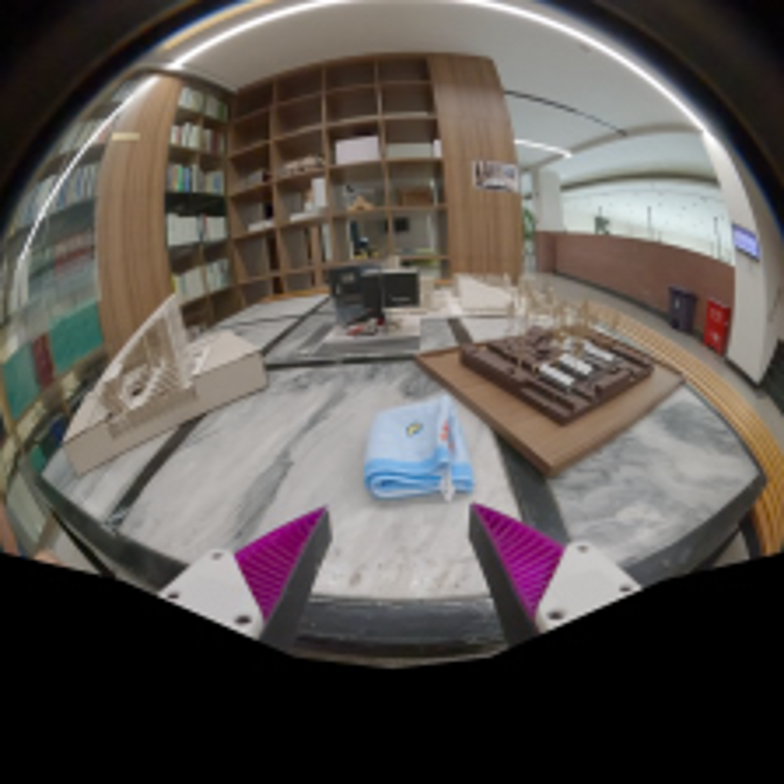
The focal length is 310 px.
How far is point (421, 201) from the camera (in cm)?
270.1
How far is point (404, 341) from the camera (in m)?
0.823
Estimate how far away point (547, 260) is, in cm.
565.8
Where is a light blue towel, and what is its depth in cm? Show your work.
Location: (421, 446)
Edges: (369, 448), (463, 448)
Apparent span = 463 - 369 = 94 px
True span ≈ 11.6 cm
Distance from the camera = focal length × true span / apparent span = 310 × 11.6 / 94 = 38.3 cm
